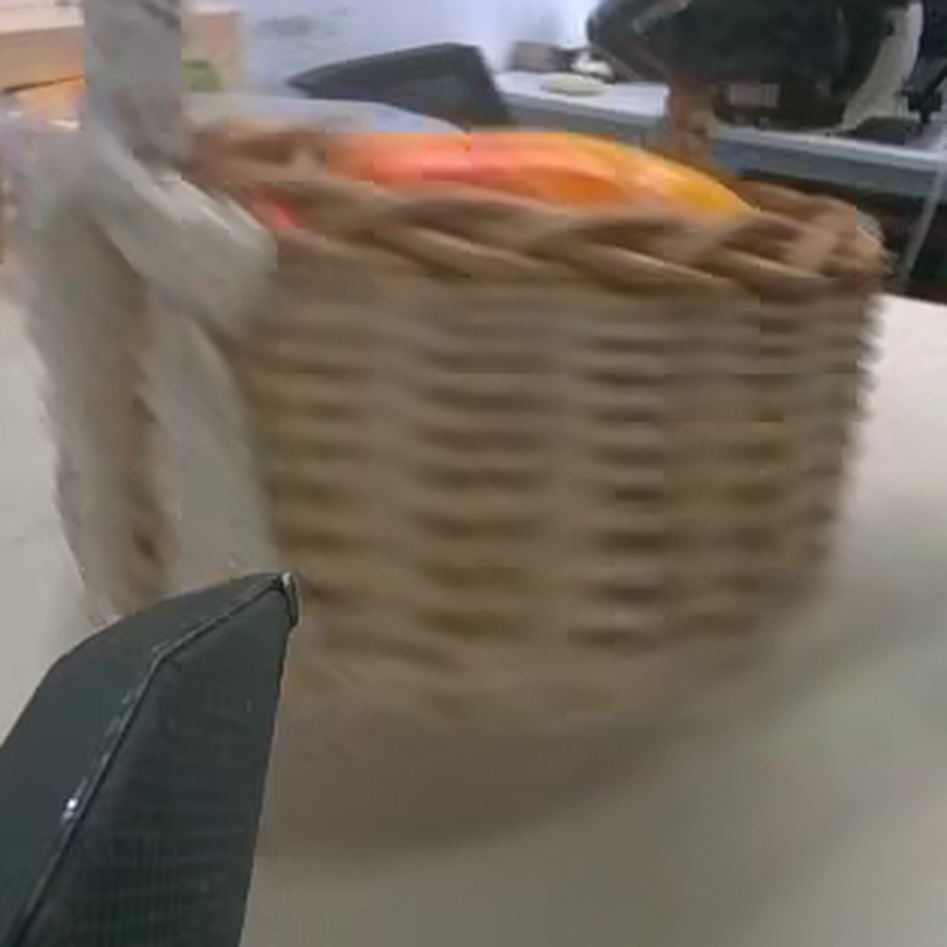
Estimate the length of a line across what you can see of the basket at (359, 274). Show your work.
Real size ≈ 16.9 cm
Edge pixels: (27, 196), (861, 392)
Size in pixels = √((861 - 27)² + (392 - 196)²) = 857 px
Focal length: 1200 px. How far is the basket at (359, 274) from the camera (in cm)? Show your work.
Distance from the camera = focal length × real size / size in pixels = 1200 × 16.9 / 857 = 23.7 cm
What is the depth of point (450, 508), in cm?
22.5
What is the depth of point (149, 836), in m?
0.070
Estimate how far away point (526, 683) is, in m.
0.244
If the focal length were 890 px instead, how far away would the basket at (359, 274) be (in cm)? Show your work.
Distance from the camera = focal length × real size / size in pixels = 890 × 16.9 / 857 = 17.6 cm
